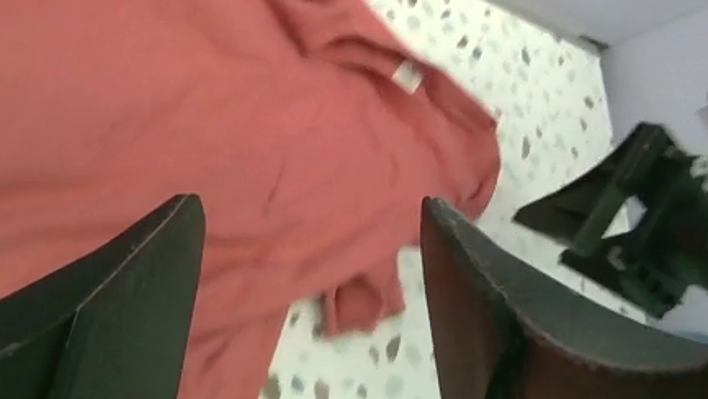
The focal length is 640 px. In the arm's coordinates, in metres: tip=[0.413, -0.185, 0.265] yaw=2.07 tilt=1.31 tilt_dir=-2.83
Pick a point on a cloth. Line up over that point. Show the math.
Cloth: at (66, 40)
Where the gripper would land: (40, 307)
Error right in the picture ≈ -0.013 m (measured parallel to the ground, though from here the point appears right of the landing spot)
Error up in the picture ≈ 0.158 m
Picture right, in the arm's axes = (cos(yaw), sin(yaw)) = (cos(2.07), sin(2.07)) = (-0.479, 0.878)
Picture up, in the arm's axes = (-sin(yaw), cos(yaw)) = (-0.878, -0.479)
Move = error right × picture right + error up × picture up = -0.013 × (-0.479, 0.878) + 0.158 × (-0.878, -0.479) = (-0.132, -0.087) m
Goal = tip + move = (0.413, -0.185) + (-0.132, -0.087) = (0.281, -0.272) m
Length of the move = √((-0.132)² + (-0.087)²) = 0.158 m
Lined up before moving (within 0.02 m)? 0.158 ≥ 0.02, so no
